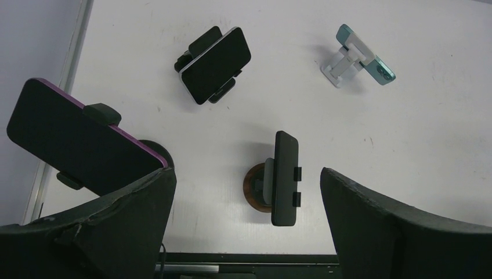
Input: Viewing this photo on a small screen that starts at the top and scrolls down, which of the black phone at (89, 149) or the teal phone at (376, 68) comes into view first?
Output: The teal phone
Input: Loading items starting from the right side of the image, is the black phone at (89, 149) loaded after or before the teal phone at (376, 68)?
Output: After
Input: When the teal phone at (376, 68) is spotted before the black phone at (89, 149) during a straight side-to-side glance across the photo, toward which side, left or right, is the glance moving?
Output: Left
